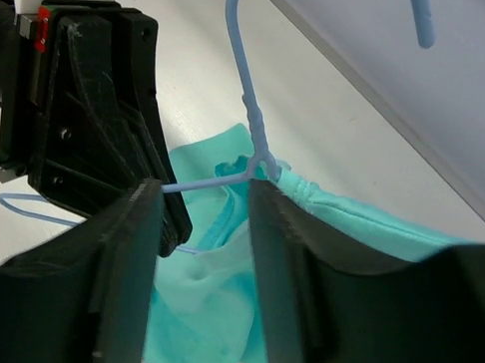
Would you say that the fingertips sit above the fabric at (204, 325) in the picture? yes
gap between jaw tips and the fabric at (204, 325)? roughly 35.3 cm
